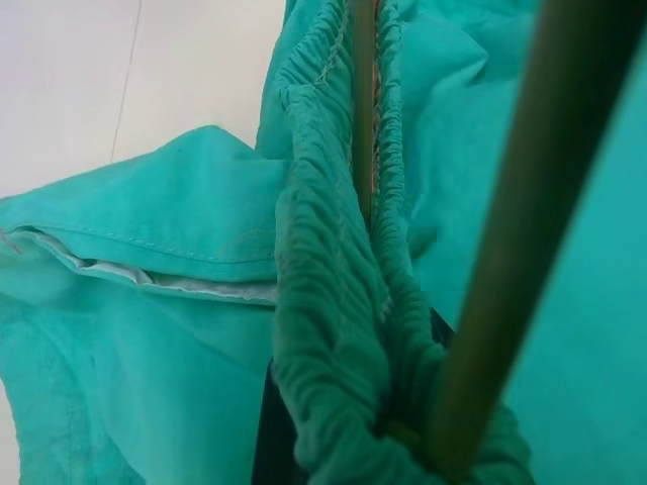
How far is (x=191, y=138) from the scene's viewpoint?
0.13 metres

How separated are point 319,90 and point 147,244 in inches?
2.55

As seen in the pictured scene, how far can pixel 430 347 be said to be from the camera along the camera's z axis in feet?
0.22

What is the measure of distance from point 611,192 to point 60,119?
32.4 centimetres

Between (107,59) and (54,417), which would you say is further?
(107,59)

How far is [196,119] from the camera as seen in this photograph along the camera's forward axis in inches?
9.40

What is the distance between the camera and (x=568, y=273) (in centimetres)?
15.3

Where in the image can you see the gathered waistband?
(334, 332)

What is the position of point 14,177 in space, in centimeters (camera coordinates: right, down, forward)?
(-20.7, -4.4, 26.3)

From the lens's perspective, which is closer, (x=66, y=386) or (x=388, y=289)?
(x=388, y=289)

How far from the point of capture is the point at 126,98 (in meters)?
0.26

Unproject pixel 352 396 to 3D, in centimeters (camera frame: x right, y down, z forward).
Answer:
(0.5, 2.4, 6.2)

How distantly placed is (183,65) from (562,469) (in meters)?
0.29

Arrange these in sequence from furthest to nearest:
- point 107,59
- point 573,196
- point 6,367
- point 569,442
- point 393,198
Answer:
point 107,59 → point 6,367 → point 569,442 → point 393,198 → point 573,196

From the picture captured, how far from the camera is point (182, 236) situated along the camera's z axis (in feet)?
0.38

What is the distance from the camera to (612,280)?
0.15 meters

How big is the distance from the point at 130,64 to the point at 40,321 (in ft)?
0.63

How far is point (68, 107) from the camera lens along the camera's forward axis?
0.27m
